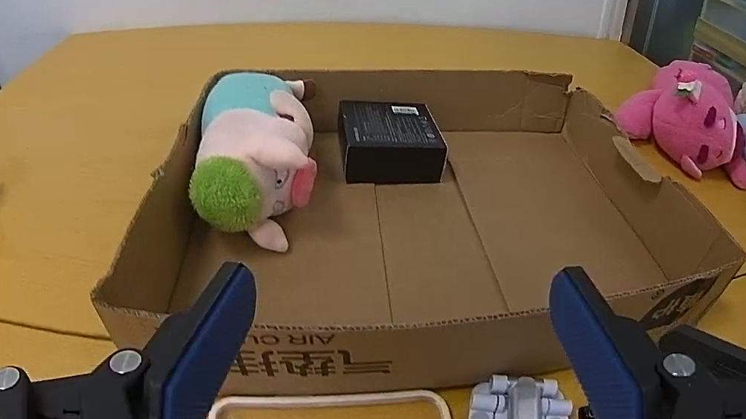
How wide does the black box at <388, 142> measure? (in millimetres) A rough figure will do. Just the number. 106
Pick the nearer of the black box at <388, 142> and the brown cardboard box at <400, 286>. brown cardboard box
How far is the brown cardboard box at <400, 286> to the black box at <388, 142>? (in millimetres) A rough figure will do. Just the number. 152
